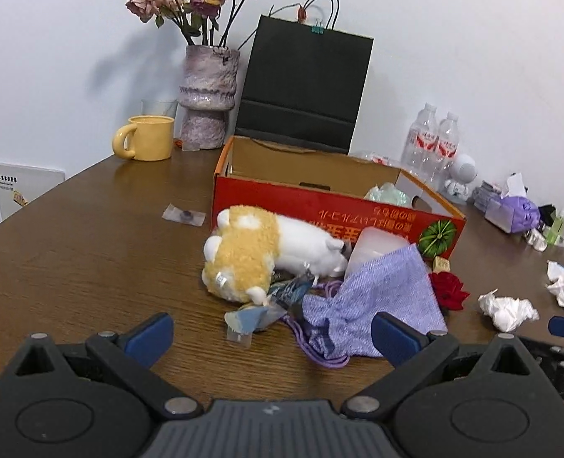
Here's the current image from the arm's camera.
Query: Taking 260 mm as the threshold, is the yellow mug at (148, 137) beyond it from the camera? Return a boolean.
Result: True
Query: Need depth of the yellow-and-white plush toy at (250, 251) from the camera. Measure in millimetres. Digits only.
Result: 240
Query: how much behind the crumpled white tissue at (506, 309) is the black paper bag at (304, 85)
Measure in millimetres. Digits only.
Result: 347
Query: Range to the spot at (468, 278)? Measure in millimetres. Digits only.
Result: 377
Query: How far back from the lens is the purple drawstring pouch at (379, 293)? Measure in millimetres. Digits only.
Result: 249
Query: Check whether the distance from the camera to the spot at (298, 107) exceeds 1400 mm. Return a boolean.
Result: False
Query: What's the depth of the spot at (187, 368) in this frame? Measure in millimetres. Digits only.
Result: 187
